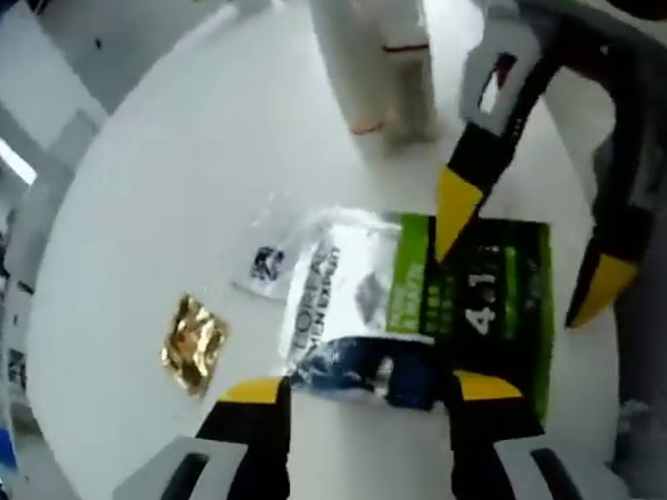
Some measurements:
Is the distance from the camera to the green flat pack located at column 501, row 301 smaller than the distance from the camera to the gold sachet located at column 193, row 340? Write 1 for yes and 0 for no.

1

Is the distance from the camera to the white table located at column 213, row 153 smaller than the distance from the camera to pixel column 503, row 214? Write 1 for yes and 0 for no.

0

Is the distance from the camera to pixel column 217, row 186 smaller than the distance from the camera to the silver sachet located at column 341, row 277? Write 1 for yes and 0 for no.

0

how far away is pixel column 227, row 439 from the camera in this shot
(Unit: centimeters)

I'd say 6.3 cm.

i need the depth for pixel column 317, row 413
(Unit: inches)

Somewhere near 5.6 in.

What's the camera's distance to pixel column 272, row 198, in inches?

Maybe 8.6 in.

